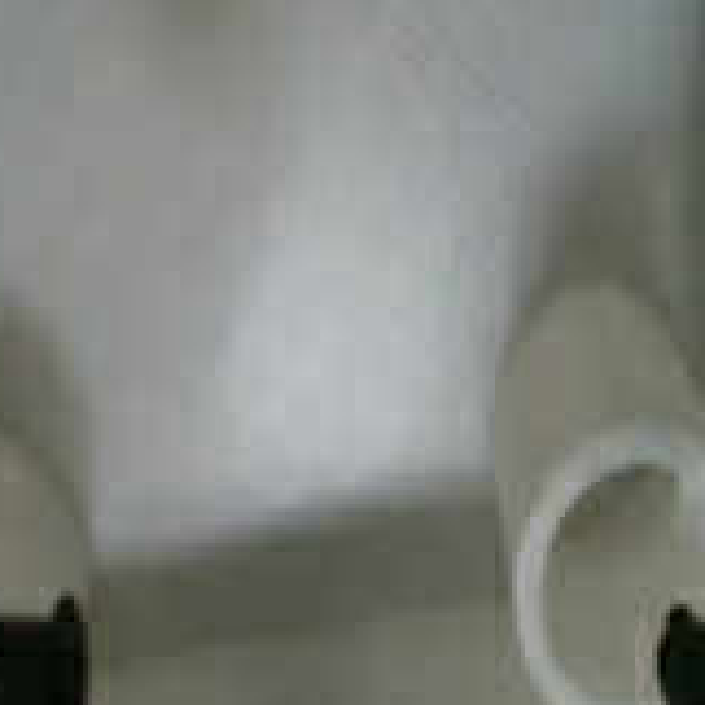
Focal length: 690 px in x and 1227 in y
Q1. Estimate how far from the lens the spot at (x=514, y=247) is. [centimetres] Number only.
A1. 12.0

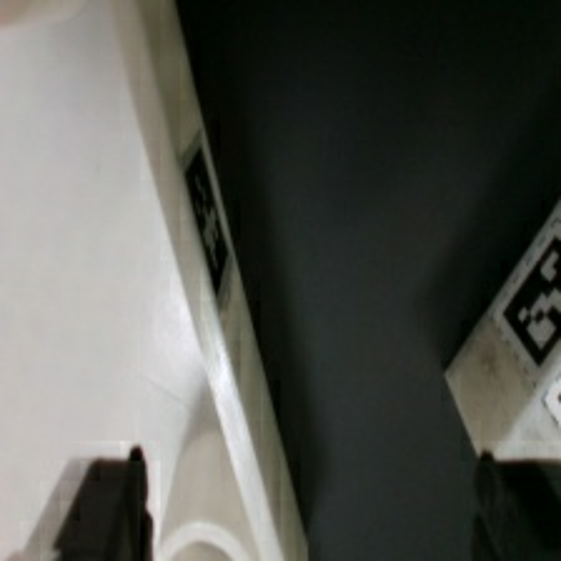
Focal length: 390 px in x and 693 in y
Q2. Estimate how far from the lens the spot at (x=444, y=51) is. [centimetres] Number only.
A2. 11.5

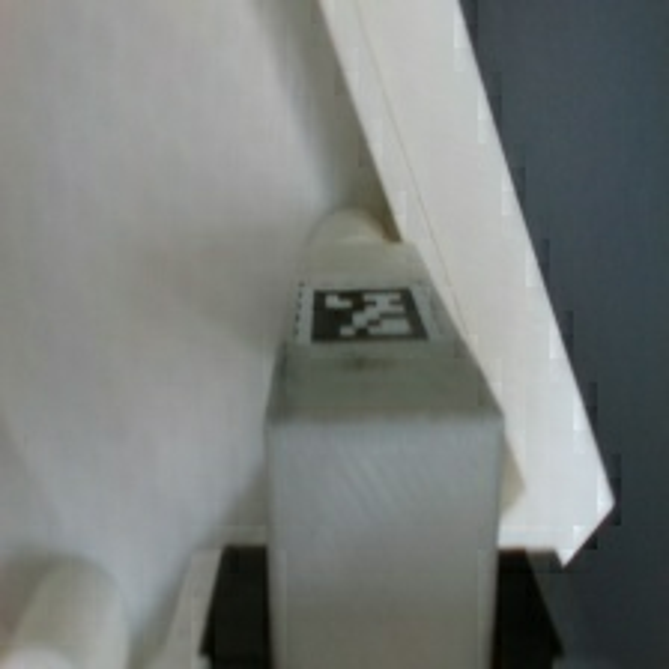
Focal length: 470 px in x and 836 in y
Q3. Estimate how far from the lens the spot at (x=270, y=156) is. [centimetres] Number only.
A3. 14.1

